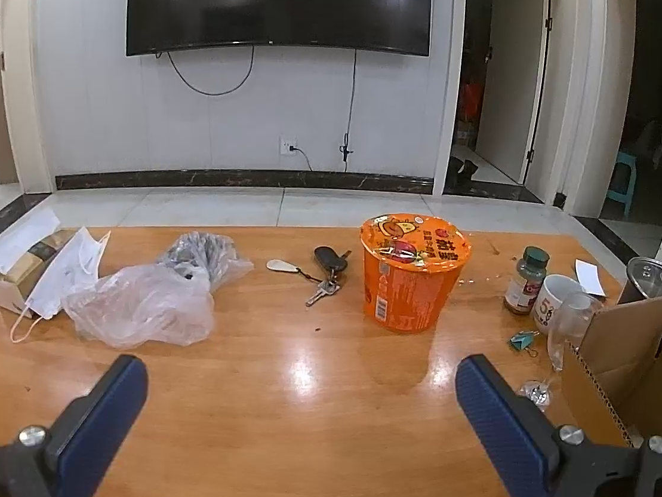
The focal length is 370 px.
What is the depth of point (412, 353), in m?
0.411
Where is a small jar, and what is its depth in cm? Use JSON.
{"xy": [526, 281], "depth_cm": 44.0}
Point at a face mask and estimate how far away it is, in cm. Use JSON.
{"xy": [65, 276], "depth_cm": 46.7}
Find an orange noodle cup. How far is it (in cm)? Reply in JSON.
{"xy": [413, 269], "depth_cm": 38.2}
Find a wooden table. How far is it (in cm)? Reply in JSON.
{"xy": [280, 444], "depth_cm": 30.7}
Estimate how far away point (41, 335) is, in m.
0.396
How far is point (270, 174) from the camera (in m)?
2.072
